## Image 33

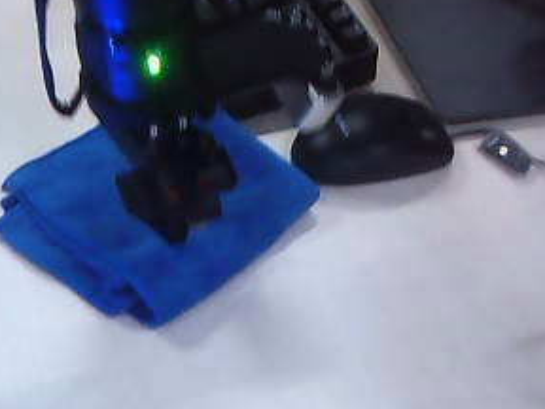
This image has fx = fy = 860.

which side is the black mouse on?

right

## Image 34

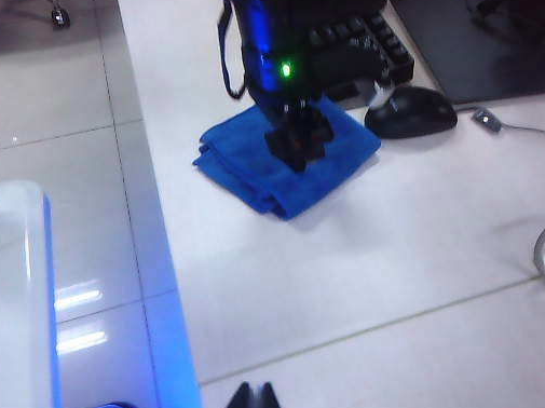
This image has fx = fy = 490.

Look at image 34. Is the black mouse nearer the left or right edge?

right

